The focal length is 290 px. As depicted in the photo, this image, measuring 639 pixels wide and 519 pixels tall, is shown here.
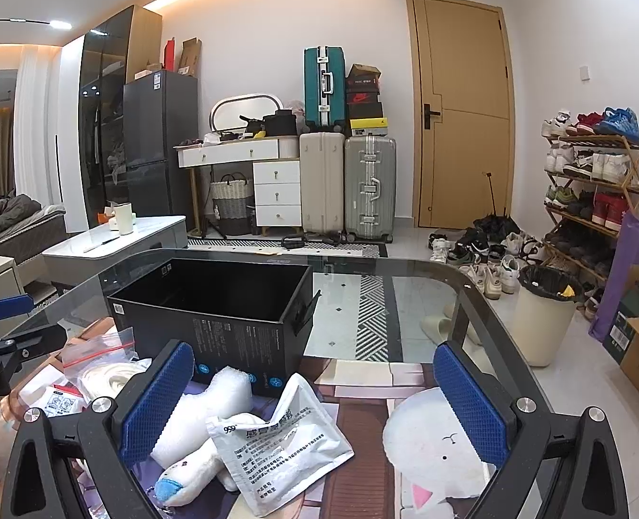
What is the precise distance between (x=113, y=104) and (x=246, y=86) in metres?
1.261

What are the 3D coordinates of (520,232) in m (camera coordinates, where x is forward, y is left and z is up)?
(1.779, -1.481, 0.200)

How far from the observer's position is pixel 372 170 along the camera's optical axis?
1.767 m

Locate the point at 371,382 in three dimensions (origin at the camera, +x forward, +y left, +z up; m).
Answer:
(0.228, -0.044, -0.103)

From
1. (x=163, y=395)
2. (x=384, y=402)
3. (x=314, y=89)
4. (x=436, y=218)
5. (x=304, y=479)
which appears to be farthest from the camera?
(x=436, y=218)

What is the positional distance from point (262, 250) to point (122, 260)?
1327mm

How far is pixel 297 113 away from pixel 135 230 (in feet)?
4.435

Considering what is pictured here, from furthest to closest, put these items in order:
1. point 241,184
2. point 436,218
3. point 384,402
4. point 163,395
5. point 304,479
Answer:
point 436,218
point 241,184
point 384,402
point 304,479
point 163,395

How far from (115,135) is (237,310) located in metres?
2.718

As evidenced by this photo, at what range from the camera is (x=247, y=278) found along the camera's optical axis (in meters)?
0.311

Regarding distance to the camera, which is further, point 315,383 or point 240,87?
point 240,87

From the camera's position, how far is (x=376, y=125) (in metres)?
1.765

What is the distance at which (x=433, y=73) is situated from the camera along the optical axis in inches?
71.78

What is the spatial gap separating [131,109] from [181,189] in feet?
2.824

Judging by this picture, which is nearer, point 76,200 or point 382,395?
point 382,395

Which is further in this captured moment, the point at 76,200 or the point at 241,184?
the point at 76,200

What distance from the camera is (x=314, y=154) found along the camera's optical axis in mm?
1815

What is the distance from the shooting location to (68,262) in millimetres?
837

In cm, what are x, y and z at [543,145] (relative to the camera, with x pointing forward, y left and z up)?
(150.5, -159.4, 80.7)

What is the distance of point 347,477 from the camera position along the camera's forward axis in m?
0.146

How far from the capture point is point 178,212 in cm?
213.1

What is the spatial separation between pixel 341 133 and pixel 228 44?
1.397m

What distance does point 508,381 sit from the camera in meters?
0.220
